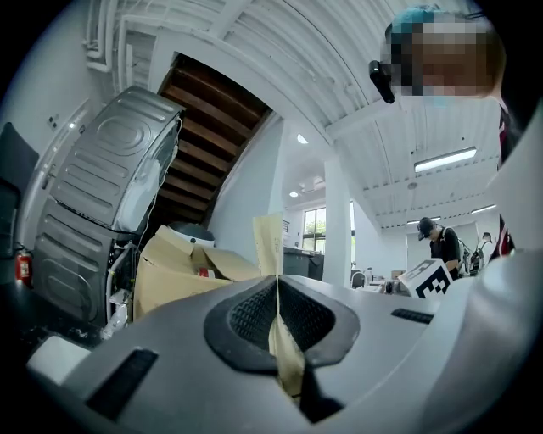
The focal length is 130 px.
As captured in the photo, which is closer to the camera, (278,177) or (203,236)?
(278,177)

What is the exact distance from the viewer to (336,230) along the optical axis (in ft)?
4.18

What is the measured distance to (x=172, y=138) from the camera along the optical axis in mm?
680

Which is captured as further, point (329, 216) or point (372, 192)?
point (372, 192)

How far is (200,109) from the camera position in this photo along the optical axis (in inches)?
40.46

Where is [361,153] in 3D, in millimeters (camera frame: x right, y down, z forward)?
(1406, -975, 1699)

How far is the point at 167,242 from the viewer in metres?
0.64

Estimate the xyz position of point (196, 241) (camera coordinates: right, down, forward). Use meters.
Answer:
(-0.718, 0.249, 1.083)

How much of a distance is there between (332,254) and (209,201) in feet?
6.07

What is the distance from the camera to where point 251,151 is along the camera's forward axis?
1.69 metres

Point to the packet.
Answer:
[270, 242]

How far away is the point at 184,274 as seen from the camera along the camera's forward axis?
32.0cm

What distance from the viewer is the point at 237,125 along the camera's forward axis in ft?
4.27

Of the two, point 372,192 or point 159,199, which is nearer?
point 159,199

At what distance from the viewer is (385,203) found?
283.4cm

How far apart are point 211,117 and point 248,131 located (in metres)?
0.46

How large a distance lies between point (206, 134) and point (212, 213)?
52.48 inches

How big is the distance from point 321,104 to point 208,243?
199.1 cm
